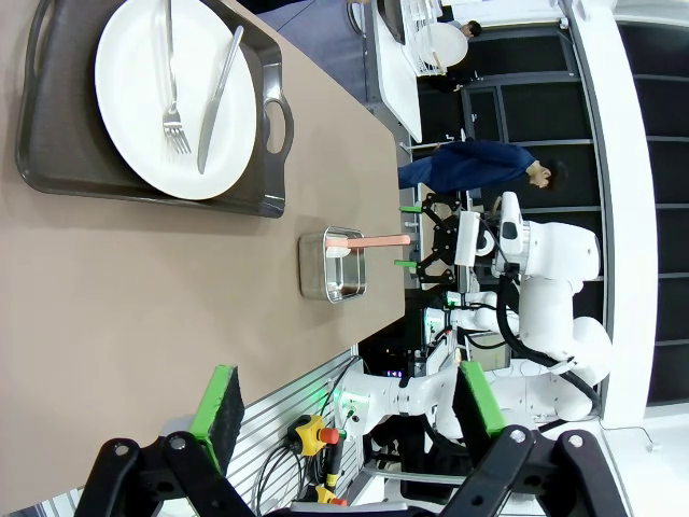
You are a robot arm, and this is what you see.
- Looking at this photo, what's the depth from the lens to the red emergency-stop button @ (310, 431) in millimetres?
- 840 mm
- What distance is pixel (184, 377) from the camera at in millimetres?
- 404 mm
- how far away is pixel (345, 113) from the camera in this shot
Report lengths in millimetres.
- 864 mm
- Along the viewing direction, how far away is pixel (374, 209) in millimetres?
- 1012 mm
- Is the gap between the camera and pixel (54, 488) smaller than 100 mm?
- no
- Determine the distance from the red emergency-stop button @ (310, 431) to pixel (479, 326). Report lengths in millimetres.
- 1563 mm
